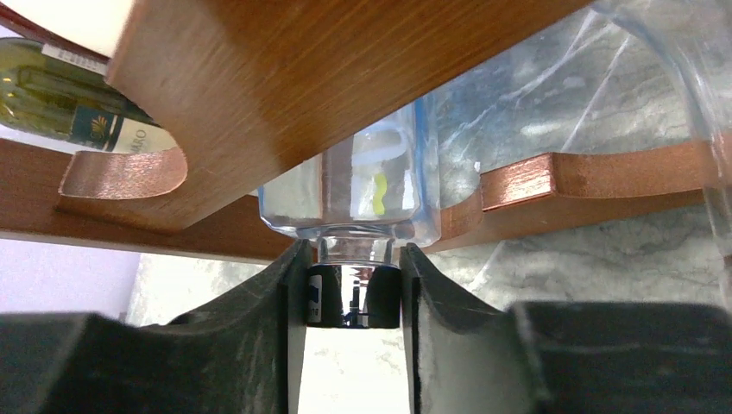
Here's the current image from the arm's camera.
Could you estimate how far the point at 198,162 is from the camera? Estimated at 82 mm.
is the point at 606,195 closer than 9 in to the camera Yes
